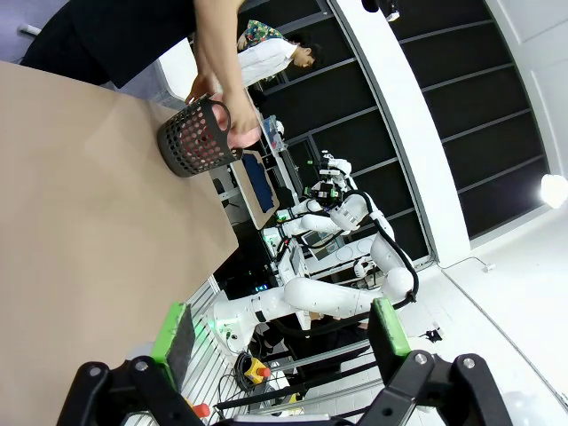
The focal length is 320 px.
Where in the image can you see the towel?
(247,135)

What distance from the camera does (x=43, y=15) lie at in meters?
1.42

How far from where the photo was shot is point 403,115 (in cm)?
393.5

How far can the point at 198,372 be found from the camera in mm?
899

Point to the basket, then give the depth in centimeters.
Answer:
[193,141], 88.0 centimeters

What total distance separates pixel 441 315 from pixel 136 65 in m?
3.66

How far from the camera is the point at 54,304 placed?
0.38 metres

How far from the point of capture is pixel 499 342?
2.31 meters

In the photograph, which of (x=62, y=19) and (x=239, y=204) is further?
(x=239, y=204)

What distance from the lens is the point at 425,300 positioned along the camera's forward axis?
12.341ft

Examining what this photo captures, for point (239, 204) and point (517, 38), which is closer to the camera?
point (239, 204)

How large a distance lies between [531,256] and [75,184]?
14.261 feet

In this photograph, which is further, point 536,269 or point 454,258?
point 454,258

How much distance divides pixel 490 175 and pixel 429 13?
8.275 ft

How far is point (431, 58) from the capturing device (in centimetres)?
380.0

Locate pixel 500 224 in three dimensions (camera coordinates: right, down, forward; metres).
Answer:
(3.345, 0.093, 4.168)

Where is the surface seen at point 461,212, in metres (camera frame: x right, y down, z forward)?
(2.502, -0.077, 4.067)

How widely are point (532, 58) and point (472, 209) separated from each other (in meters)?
2.42

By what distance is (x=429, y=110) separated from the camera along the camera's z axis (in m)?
3.99
